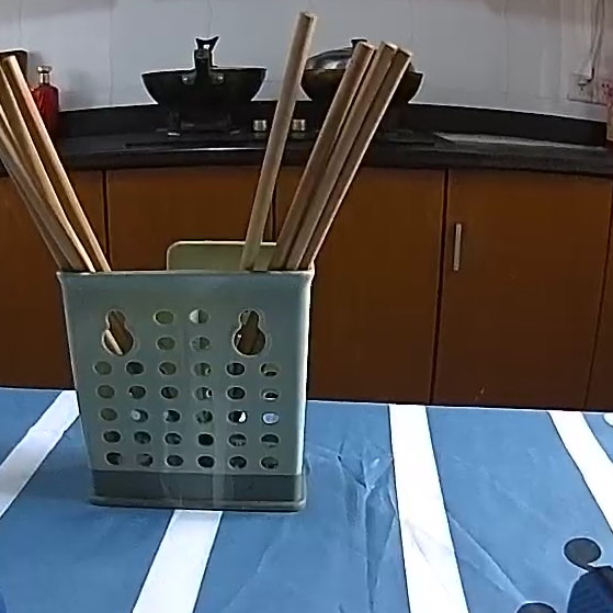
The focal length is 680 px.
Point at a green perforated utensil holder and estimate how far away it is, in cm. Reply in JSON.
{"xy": [190, 362], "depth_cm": 35.5}
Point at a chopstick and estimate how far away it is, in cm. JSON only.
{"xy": [275, 145], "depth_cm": 28.7}
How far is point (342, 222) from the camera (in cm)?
146.3
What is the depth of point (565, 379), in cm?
160.7
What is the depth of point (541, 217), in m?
1.450
